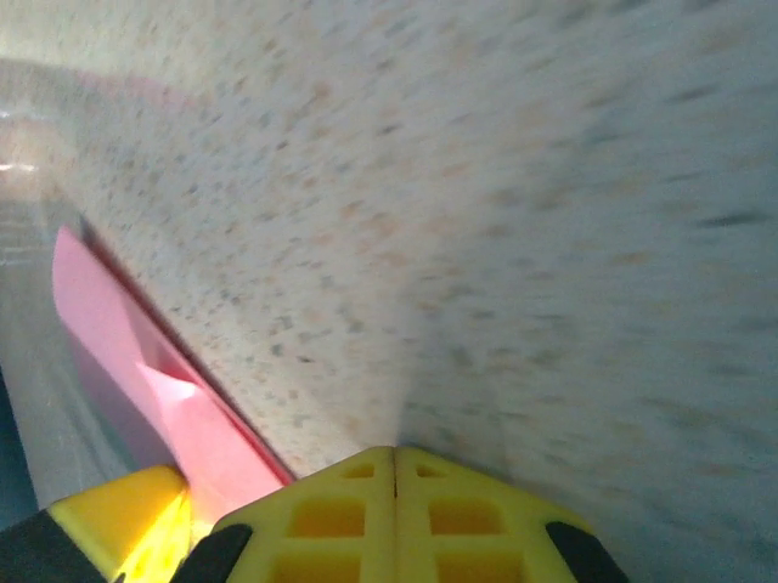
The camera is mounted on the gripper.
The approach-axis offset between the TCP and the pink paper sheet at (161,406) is 7cm.
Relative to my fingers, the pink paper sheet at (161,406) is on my left.
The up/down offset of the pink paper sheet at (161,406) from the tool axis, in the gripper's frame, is 5cm down.
